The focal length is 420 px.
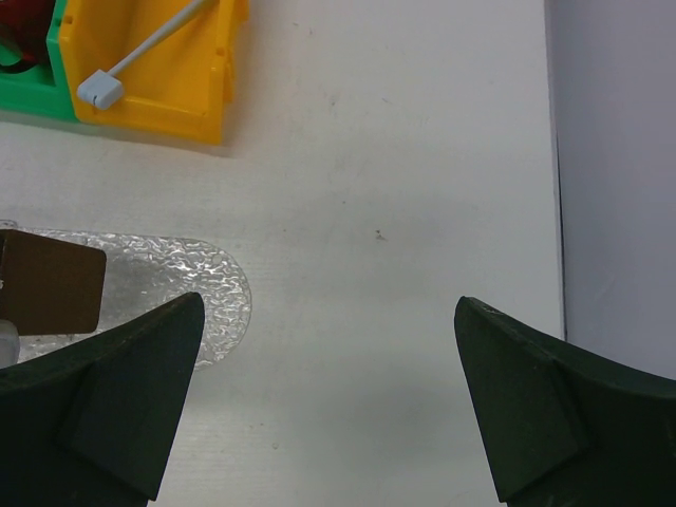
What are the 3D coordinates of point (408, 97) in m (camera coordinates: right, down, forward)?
(0.073, -0.157, 0.420)

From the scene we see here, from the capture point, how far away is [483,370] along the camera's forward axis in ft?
0.394

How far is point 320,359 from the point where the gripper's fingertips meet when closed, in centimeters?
23.5

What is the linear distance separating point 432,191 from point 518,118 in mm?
127

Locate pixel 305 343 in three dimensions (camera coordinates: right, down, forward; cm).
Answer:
(-2.7, 8.2, 37.2)

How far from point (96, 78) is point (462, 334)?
34.0 centimetres

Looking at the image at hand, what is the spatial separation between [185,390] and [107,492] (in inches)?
1.77

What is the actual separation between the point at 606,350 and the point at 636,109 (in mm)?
227

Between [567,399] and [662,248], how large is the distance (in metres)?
0.354

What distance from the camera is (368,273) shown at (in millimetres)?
388

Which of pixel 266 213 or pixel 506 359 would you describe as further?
pixel 266 213

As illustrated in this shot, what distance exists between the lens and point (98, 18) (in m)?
0.350

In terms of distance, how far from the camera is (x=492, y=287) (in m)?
0.400

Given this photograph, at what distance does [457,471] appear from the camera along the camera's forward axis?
369 mm

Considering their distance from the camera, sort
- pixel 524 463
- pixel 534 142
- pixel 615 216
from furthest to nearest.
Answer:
pixel 534 142
pixel 615 216
pixel 524 463

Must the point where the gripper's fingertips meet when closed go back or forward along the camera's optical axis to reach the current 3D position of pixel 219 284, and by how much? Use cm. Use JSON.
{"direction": "forward", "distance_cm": 22.1}

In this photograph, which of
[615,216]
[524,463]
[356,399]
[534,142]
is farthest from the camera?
[534,142]

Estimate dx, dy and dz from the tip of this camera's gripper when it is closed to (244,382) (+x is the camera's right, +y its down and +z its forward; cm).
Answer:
(-7.7, 9.5, 21.1)

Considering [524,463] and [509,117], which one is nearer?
[524,463]

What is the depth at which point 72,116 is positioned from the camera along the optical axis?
348 millimetres

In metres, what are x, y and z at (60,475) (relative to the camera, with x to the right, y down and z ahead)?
(-0.049, 0.040, 0.073)

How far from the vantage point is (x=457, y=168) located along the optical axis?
41.5cm

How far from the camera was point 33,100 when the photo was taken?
1.108 feet

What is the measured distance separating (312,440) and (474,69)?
40.1 cm

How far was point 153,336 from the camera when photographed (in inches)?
4.23

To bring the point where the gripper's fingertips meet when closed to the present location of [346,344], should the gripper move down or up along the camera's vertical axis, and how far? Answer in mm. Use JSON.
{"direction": "down", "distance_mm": 65}
